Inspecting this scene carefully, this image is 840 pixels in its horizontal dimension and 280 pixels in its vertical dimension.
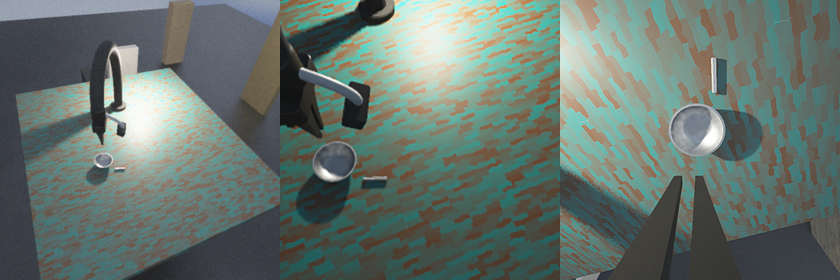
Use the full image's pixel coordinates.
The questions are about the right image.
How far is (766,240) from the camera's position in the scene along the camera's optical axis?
1.746 meters

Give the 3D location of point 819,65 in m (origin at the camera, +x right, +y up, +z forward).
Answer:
(0.165, 0.103, 0.190)

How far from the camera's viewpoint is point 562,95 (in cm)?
21.0

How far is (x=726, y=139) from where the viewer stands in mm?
238

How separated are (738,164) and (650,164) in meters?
0.167

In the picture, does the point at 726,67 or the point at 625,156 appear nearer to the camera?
the point at 726,67

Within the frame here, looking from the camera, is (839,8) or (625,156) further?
(625,156)

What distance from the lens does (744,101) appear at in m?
0.211

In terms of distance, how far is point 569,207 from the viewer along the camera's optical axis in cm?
31.2

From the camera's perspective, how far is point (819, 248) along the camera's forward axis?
5.928 feet

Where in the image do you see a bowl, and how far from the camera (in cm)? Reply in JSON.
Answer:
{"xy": [697, 129], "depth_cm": 22.6}

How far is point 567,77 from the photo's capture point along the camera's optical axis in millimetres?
199

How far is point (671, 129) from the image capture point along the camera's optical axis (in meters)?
0.201

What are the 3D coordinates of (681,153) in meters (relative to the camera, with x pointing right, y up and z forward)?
(-0.035, -0.025, 0.250)

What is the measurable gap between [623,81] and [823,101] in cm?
30.2

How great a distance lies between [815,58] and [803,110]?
0.235ft

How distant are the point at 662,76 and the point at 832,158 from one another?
1.070ft
